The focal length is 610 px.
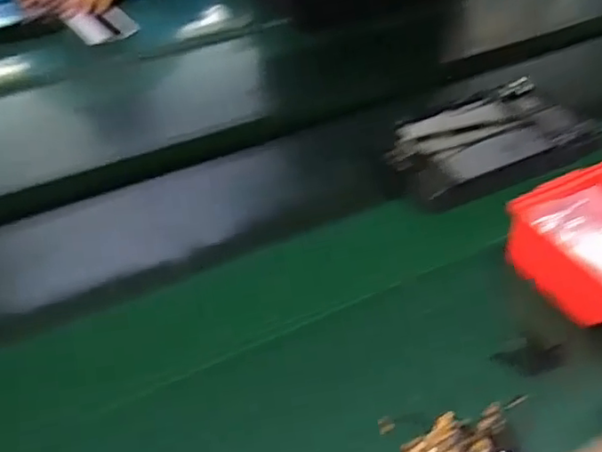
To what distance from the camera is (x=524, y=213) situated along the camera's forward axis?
50.6 centimetres

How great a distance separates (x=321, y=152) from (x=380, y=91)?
0.565ft

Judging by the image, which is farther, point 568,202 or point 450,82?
point 450,82

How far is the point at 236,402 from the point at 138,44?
3.325 feet

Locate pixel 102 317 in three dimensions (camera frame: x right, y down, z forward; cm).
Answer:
(-17.8, 8.2, 55.7)

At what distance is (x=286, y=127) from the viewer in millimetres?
1200

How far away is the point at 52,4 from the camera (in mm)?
1035

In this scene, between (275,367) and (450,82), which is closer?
(275,367)

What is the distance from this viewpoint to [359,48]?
1077 mm

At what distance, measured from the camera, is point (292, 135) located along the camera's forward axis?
121.0 centimetres

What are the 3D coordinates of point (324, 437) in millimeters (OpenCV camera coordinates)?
(19, 171, 490)

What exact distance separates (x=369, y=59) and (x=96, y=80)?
583 millimetres

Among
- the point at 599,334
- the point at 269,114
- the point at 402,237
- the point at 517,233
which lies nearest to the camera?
the point at 599,334

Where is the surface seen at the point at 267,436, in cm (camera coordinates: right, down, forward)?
(-2.6, 16.6, 48.1)

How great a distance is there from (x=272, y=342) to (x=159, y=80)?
1003 millimetres

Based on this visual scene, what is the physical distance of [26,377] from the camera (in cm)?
48.8

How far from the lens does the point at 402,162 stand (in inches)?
25.60

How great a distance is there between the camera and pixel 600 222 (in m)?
0.519

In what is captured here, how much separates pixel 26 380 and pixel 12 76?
85.1 cm

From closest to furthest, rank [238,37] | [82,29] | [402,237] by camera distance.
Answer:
[402,237]
[82,29]
[238,37]

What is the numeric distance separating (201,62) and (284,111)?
0.324 meters

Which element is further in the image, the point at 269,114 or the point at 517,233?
the point at 269,114

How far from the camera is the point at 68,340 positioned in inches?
20.71
